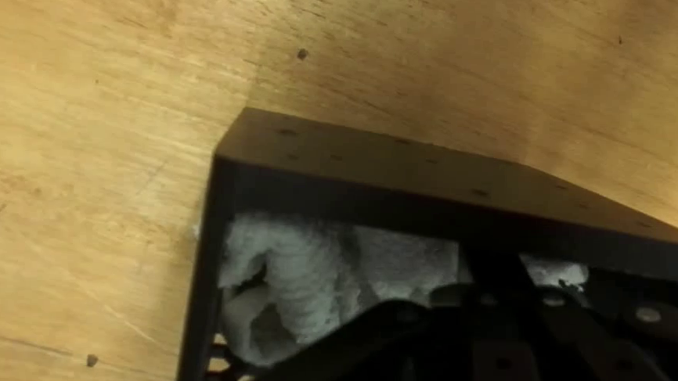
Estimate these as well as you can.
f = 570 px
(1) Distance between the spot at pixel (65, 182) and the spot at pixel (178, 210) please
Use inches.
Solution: 1.9 in
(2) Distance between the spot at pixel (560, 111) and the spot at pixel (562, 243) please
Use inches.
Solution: 5.9 in
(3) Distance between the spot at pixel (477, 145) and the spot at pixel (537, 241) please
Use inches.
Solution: 5.4 in
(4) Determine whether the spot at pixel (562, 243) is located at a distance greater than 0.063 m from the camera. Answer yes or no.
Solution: yes
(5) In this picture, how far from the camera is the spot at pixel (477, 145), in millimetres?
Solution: 268 mm
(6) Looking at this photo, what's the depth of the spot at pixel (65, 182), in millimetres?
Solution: 254 mm
